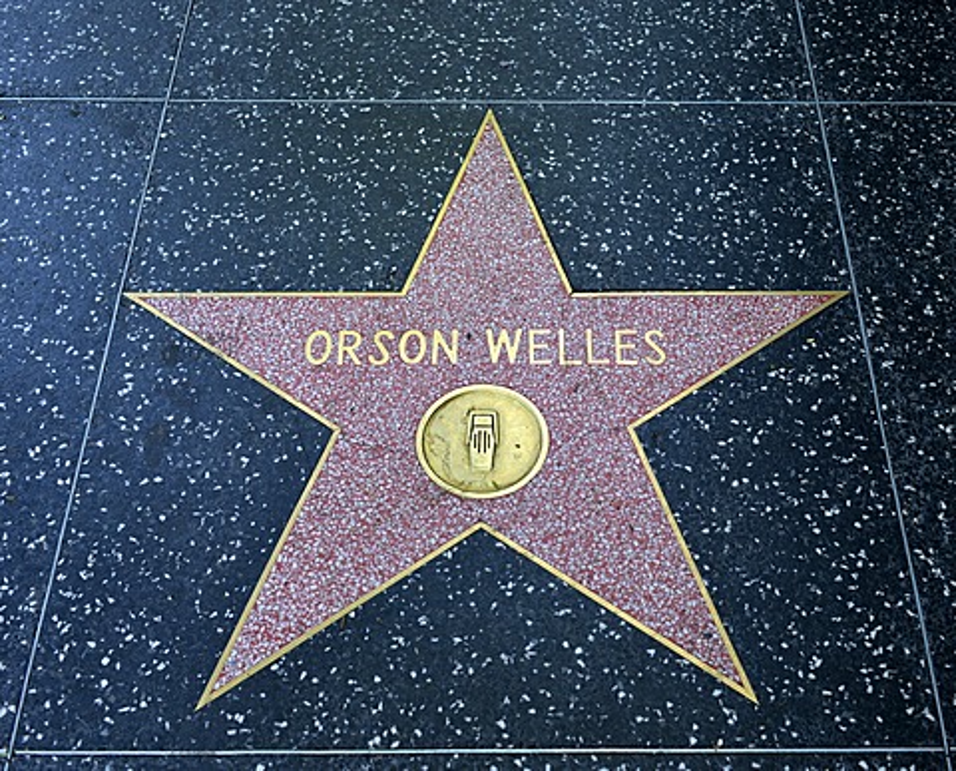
Depth reading at the terrazzo star at (482, 425) in centimetres? Leave out the unit.
Answer:
169
width of the gold medallion in centimetres? Leave out the unit.
Answer:
16
Tell me how long the terrazzo star at (482, 425) is, end to end. (in centimetres) Leave out the unit.
Answer:
84
Longest side of the 'orson welles' lettering — how long in centimetres? Leave out the unit.
Answer:
44
